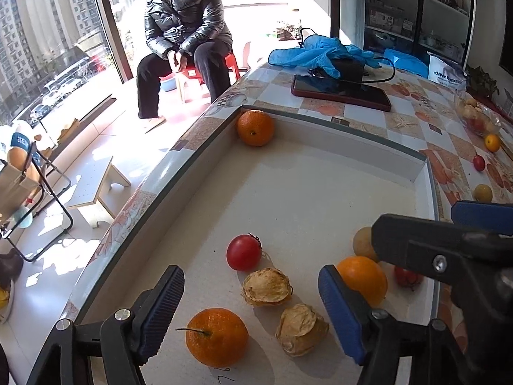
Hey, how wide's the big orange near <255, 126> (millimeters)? 39 mm
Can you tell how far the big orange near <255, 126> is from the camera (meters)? 0.213 m
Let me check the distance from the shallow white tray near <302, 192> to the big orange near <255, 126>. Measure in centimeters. 8.1 cm
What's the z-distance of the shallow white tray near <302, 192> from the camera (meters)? 0.192 m
